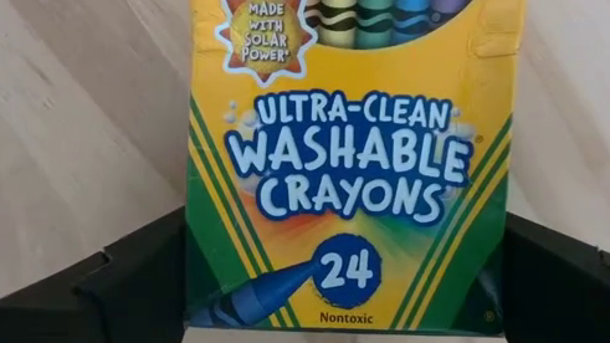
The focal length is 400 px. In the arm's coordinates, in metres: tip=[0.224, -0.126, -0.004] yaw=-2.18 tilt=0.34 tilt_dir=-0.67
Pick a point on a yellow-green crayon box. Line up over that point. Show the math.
Yellow-green crayon box: at (360, 13)
Where the gripper would land: (341, 214)
Offset right in the picture ≈ 0.000 m
Offset up in the picture ≈ 0.047 m
Picture right, in the arm's axes = (cos(yaw), sin(yaw)) = (cos(-2.18), sin(-2.18)) = (-0.572, -0.820)
Picture up, in the arm's axes = (-sin(yaw), cos(yaw)) = (0.820, -0.572)
Move = offset right * picture right + offset up * picture up = 0.000 * (-0.572, -0.820) + 0.047 * (0.820, -0.572) = (0.039, -0.027) m
Target = tip + move = (0.224, -0.126) + (0.039, -0.027) = (0.263, -0.153) m
Distance to move = sqrt(0.039^2 + (-0.027)^2) = 0.047 m
Lined up before the move (within 0.02 m)? 0.047 >= 0.02, so no
